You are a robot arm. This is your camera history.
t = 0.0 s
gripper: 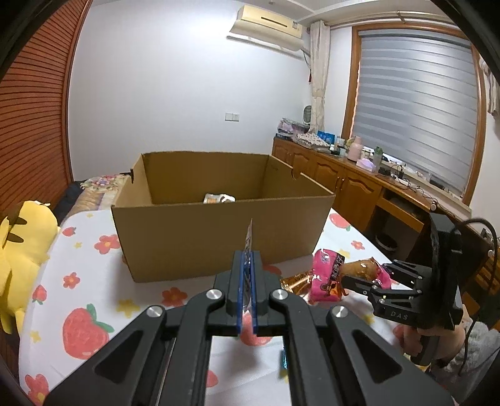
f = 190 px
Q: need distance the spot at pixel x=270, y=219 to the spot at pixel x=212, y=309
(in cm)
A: ~18.3 centimeters
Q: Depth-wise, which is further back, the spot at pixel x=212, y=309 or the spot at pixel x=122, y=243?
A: the spot at pixel x=122, y=243
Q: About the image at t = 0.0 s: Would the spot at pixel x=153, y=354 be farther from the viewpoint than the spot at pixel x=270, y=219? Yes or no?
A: no
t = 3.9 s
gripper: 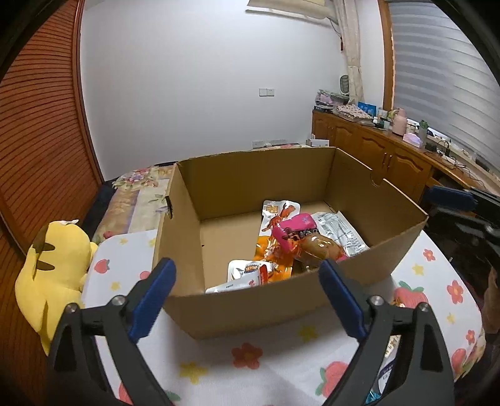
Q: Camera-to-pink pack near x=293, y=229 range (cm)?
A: ~26.0 centimeters
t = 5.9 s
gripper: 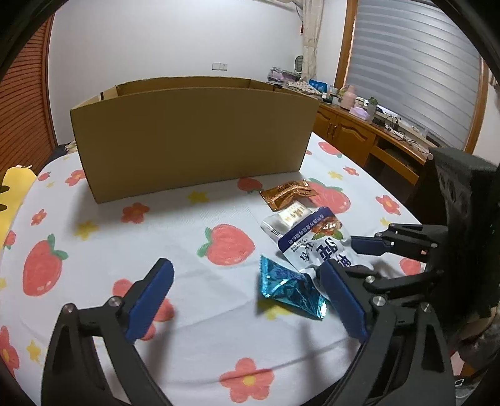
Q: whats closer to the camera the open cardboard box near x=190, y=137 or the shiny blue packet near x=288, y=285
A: the shiny blue packet
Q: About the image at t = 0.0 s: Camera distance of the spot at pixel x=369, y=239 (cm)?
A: ~139.6 centimeters
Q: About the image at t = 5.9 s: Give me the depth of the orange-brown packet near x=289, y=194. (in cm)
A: ~22.7 centimeters
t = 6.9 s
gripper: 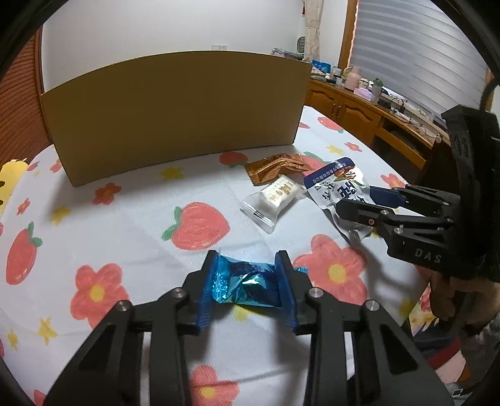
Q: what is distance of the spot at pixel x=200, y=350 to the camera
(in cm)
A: ~8.4 centimeters
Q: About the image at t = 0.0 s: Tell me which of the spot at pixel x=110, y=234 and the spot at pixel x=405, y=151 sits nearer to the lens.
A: the spot at pixel x=110, y=234
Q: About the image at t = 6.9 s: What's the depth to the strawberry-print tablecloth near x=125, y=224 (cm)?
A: ~13.7 centimeters
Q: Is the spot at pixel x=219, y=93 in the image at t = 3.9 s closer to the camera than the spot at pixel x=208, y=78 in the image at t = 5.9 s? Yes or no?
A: no
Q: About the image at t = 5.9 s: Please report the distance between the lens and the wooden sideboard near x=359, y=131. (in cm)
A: ~115.0 centimeters
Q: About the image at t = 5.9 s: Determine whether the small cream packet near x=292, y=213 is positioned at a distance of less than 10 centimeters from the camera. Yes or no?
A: no
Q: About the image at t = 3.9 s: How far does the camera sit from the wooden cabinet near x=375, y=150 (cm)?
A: ~128.5 centimeters
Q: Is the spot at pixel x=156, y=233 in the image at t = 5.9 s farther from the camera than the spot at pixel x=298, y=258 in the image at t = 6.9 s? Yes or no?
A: yes
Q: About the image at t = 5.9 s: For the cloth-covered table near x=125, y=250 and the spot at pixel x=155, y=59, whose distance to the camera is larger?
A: the spot at pixel x=155, y=59
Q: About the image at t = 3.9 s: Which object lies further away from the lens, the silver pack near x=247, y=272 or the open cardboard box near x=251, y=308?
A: the silver pack
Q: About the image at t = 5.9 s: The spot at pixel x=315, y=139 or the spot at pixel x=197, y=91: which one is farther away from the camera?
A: the spot at pixel x=315, y=139
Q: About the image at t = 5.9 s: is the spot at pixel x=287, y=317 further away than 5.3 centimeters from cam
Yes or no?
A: yes
